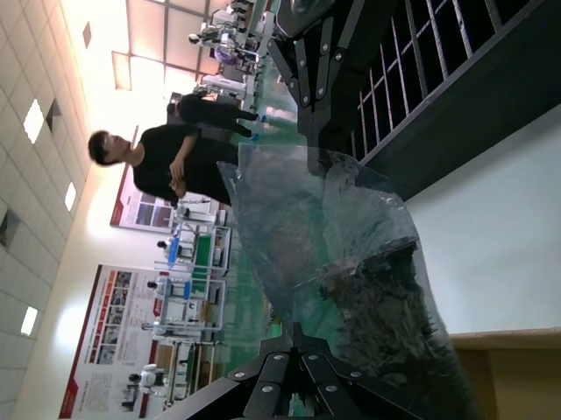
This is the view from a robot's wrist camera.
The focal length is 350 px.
For the log: distance between the surface at <170, 47> and the surface at <44, 343>? No need to be exact.
6.3 meters
What distance is the packaging at <333, 228> from the camera at? No need to be exact.
0.2 meters
Can you estimate how far the surface at <180, 276> is from the surface at <88, 346>? No need to be exact.
2.2 meters
